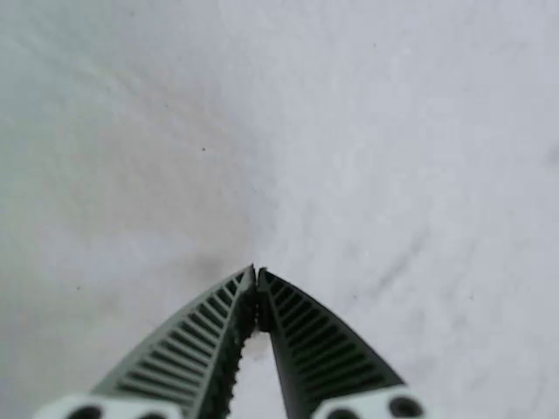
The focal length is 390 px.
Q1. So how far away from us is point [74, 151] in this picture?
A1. About 134 mm.

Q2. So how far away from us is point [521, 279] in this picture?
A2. About 141 mm.

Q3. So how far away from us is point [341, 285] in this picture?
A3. About 140 mm.

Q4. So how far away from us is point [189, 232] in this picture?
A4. About 137 mm.

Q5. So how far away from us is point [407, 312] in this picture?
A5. About 141 mm.

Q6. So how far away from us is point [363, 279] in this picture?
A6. About 140 mm.

